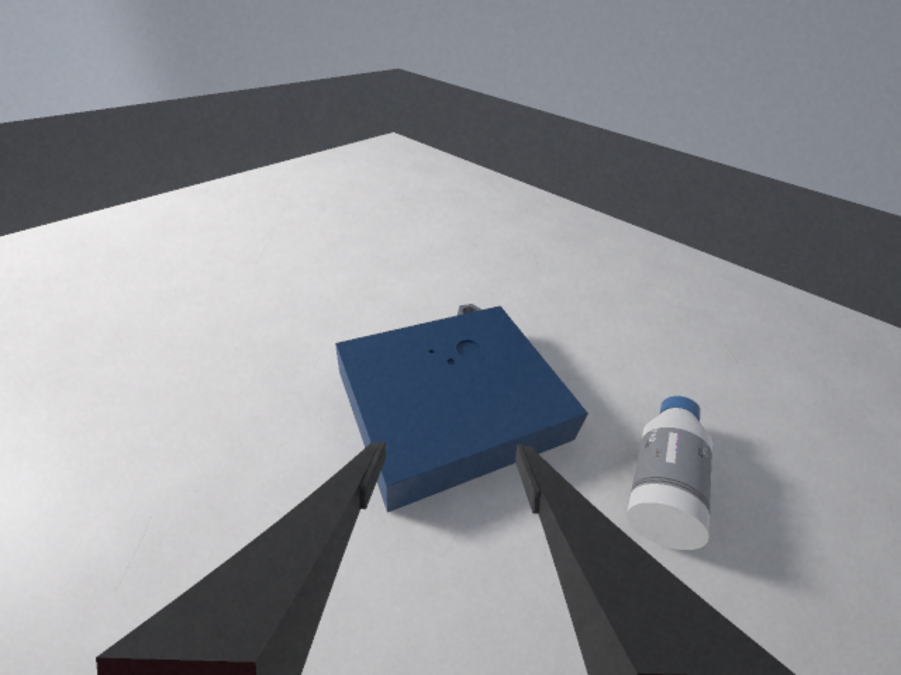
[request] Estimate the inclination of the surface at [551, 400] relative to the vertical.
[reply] Approx. 90°.
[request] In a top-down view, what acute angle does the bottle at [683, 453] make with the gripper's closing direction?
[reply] Approx. 64°.
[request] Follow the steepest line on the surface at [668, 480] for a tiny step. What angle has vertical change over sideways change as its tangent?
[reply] Approx. 24°.
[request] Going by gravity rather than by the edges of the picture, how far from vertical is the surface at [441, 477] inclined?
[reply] Approx. 0°.
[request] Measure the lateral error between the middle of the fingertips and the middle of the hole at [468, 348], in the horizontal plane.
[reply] Approx. 0.175 meters.
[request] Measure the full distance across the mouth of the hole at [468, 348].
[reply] Approx. 0.022 meters.
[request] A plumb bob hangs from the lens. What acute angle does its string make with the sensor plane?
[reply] Approx. 43°.
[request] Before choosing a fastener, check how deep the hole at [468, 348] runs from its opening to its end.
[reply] Approx. 0.003 meters.
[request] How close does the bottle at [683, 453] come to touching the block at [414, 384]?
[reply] Approx. 0.046 meters.
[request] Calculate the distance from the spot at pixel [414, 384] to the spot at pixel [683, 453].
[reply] Approx. 0.202 meters.
